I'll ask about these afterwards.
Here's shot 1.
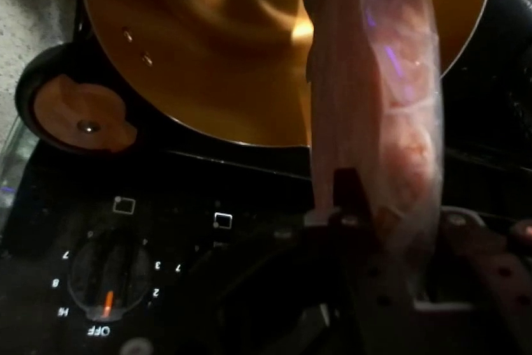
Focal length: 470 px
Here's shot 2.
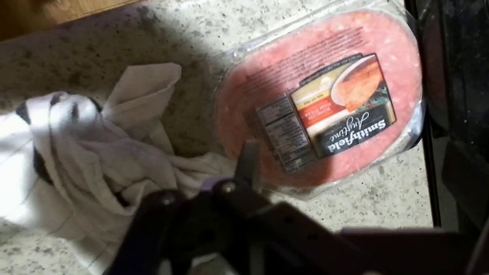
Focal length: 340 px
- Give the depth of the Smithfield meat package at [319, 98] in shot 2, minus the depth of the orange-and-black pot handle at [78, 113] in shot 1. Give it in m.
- 0.064 m.
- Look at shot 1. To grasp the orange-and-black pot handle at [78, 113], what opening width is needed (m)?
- 0.054 m.
